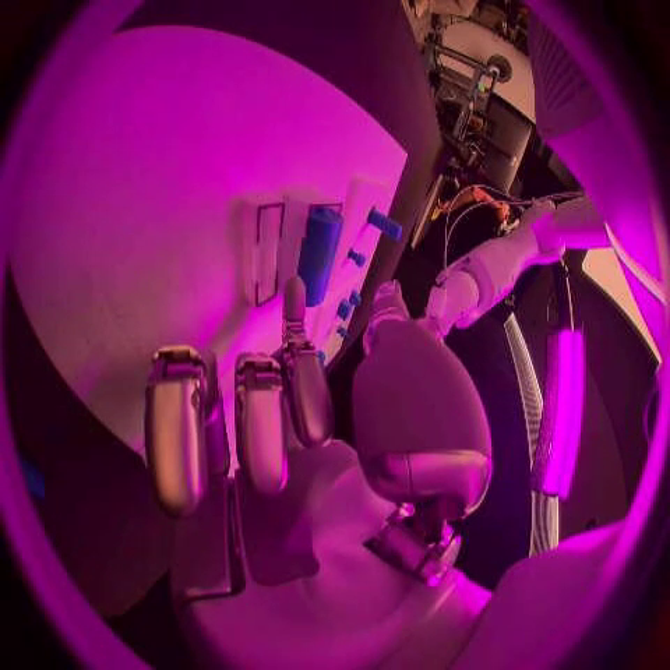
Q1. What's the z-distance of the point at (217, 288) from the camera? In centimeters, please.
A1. Roughly 9.8 centimeters

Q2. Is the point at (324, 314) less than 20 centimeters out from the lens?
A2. No

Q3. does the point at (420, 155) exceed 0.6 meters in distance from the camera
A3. No

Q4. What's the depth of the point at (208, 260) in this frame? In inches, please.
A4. Roughly 3.3 inches

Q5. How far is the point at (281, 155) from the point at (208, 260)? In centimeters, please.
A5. Roughly 6.2 centimeters

